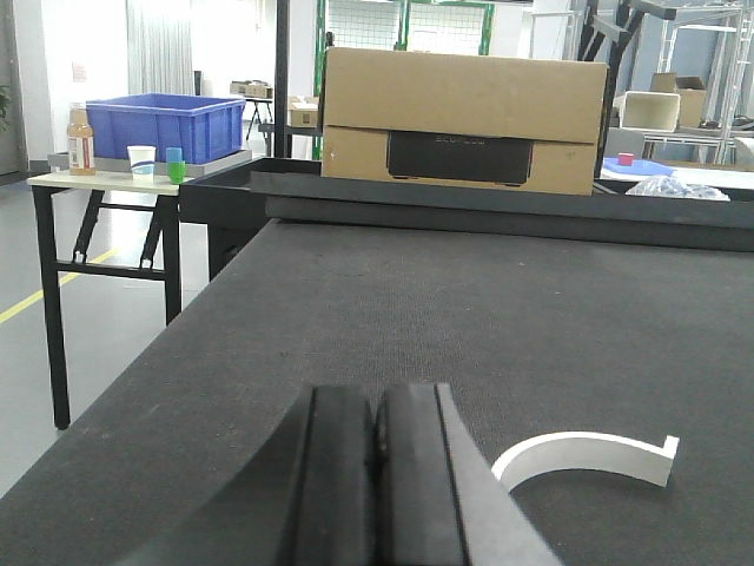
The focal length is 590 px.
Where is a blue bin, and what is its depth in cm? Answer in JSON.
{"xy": [166, 124], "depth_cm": 147.4}
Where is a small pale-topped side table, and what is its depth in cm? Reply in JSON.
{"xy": [107, 179], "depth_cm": 144.0}
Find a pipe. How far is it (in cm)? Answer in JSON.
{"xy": [583, 453], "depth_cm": 37.8}
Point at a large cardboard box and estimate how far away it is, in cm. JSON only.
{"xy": [465, 99], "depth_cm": 97.8}
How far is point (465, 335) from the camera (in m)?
0.581
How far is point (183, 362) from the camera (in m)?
0.500
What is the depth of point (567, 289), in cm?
73.2
